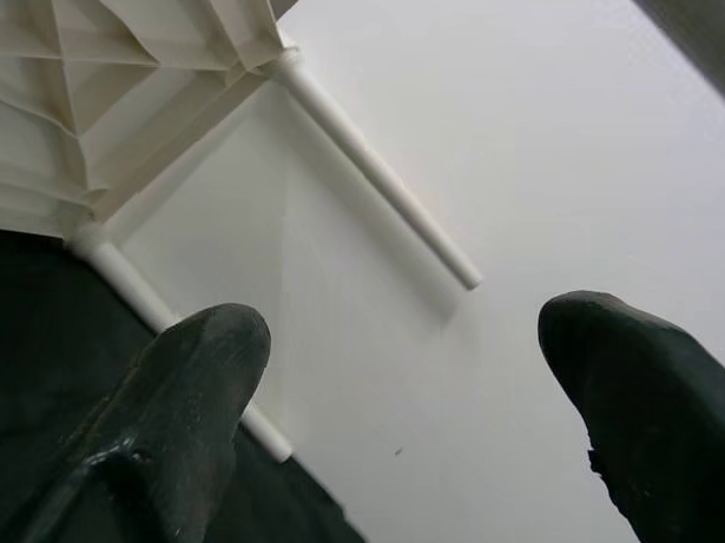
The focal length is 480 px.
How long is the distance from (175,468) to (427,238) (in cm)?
57.0

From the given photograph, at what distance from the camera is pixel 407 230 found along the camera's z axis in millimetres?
634

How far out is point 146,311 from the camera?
0.612m

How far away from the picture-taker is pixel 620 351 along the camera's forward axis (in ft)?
0.255

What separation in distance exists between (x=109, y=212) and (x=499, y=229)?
0.476m

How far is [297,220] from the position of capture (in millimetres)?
648

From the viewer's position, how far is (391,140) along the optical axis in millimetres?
611

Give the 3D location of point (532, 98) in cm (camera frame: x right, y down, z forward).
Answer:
(21.1, -21.5, 58.8)

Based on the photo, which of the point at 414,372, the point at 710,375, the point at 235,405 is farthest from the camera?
the point at 414,372

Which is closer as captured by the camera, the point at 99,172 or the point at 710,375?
the point at 710,375

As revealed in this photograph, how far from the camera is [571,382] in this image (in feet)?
0.309

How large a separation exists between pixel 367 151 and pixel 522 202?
0.688 feet

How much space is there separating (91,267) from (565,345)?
2.102ft

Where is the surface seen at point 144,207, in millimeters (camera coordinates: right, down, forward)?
(-276, -81, 602)

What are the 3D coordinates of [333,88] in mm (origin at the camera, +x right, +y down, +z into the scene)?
(-38, -235, 610)

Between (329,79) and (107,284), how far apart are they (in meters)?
0.389

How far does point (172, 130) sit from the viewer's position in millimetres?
523

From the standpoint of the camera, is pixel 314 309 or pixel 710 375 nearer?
pixel 710 375

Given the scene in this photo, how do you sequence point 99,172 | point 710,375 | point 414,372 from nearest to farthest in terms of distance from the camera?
point 710,375
point 99,172
point 414,372

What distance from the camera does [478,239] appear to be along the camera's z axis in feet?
2.034

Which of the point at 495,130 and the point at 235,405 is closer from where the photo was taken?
the point at 235,405

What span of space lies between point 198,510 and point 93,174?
0.489 meters

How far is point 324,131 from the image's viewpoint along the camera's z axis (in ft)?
1.976
